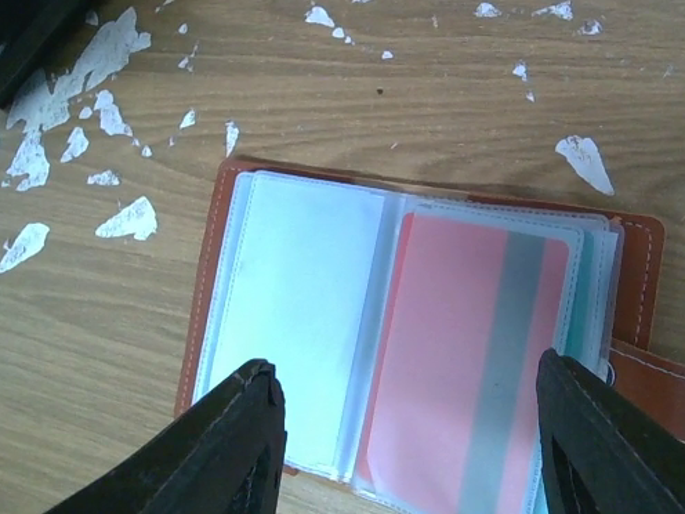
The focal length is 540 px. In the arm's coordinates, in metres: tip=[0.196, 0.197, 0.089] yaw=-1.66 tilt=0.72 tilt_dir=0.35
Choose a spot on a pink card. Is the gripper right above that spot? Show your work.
Pink card: pixel (450, 429)
Spot straight below the gripper: (488, 357)
Error right in the image ≈ -0.012 m
Error up in the image ≈ -0.021 m
Image right, in the arm's axes = (cos(yaw), sin(yaw)) = (cos(-1.66), sin(-1.66)) = (-0.089, -0.996)
Image up, in the arm's axes = (-sin(yaw), cos(yaw)) = (0.996, -0.089)
Move = error right × image right + error up × image up = -0.012 × (-0.089, -0.996) + (-0.021) × (0.996, -0.089) = (-0.020, 0.014) m
New position = tip + move = (0.196, 0.197) + (-0.020, 0.014) = (0.176, 0.211) m
Distance to move = √((-0.020)² + 0.014²) = 0.024 m
Lined up (within 0.02 m)? 0.024 ≥ 0.02, so no
